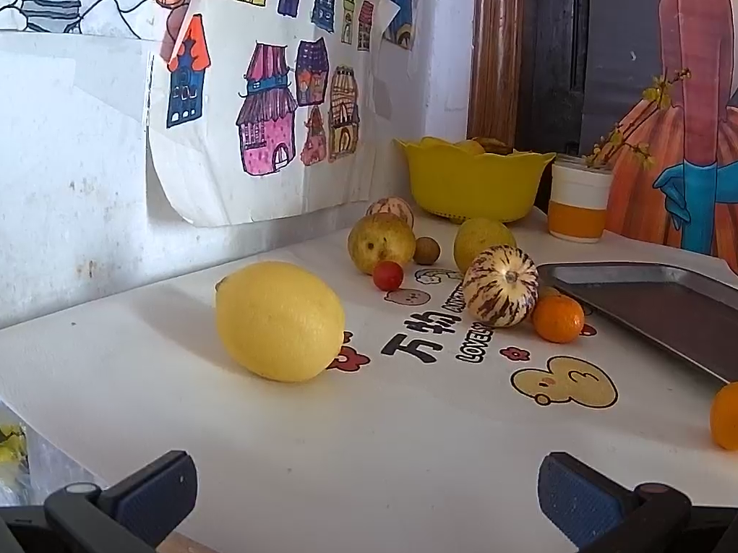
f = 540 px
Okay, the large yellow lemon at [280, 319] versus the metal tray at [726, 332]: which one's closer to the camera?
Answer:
large yellow lemon
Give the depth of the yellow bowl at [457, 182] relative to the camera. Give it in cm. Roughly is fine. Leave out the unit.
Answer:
62
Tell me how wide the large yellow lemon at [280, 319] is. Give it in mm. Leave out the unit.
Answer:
58
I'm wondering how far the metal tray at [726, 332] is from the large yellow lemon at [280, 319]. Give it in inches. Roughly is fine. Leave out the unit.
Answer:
14
